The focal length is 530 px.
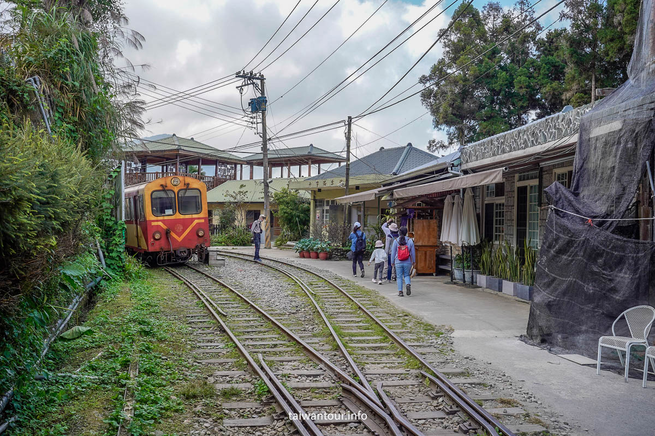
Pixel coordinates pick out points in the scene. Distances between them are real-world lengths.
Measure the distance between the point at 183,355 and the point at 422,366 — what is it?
3.23 meters

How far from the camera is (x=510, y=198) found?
14.1 m

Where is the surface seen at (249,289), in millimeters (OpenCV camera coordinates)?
(-2010, 1828, 13695)

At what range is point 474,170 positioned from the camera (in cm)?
1429

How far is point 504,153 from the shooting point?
40.6ft

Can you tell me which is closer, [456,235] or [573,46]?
[456,235]

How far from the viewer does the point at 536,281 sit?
7.92 meters

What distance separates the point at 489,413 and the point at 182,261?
15835mm

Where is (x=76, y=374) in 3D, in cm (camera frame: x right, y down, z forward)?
(-288, 179, 611)

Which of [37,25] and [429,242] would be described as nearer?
[37,25]

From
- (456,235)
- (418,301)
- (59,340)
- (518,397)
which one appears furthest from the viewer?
(456,235)

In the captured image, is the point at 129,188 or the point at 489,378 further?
the point at 129,188

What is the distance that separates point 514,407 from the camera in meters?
5.40

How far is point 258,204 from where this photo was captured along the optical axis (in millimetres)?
37875

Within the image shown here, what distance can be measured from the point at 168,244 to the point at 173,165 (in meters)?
29.9

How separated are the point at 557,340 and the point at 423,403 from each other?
3027 millimetres

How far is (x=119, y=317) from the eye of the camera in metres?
9.28

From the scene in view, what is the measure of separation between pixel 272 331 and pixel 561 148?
20.0ft

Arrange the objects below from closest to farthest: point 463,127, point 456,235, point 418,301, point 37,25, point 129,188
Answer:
point 37,25 → point 418,301 → point 456,235 → point 129,188 → point 463,127

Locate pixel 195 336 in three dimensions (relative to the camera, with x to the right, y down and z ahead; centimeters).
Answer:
(-209, 188, 848)

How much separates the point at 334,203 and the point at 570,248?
22.5 meters

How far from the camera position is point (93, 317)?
9.29m

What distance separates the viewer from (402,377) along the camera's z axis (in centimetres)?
648
